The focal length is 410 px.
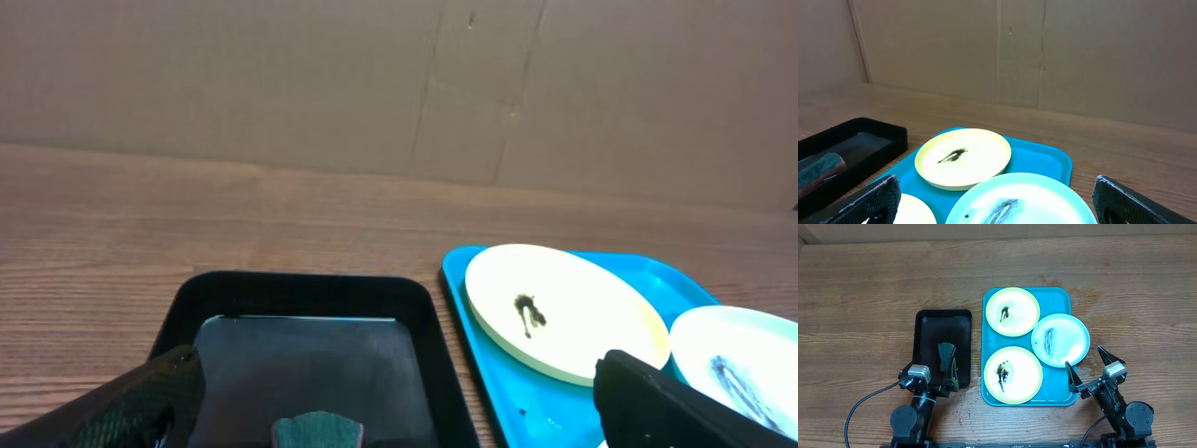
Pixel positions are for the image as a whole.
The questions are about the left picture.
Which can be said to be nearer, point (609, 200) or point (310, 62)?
point (310, 62)

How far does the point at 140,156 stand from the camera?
0.55 m

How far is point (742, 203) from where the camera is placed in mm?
789

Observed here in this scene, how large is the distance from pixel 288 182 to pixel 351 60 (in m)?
0.19

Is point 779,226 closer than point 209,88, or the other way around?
point 209,88

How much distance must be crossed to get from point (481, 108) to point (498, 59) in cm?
7.2

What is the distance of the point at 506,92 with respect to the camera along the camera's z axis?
60.2 cm

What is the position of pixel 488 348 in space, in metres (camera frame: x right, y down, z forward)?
(0.074, 0.103, 0.336)

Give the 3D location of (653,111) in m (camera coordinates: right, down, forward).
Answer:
(0.416, -0.186, 0.657)

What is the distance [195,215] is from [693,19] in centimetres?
73.7

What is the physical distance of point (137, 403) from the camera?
72 millimetres

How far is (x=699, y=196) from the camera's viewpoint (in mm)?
761

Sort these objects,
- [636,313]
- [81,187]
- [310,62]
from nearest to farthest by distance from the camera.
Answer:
[636,313] < [81,187] < [310,62]

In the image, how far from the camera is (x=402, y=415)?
0.27 m

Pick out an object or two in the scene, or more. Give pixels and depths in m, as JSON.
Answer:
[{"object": "cardboard wall", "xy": [399, 74], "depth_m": 0.564}]

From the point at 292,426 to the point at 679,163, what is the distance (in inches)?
30.59

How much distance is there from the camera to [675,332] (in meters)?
0.36

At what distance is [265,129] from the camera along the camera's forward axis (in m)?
0.57
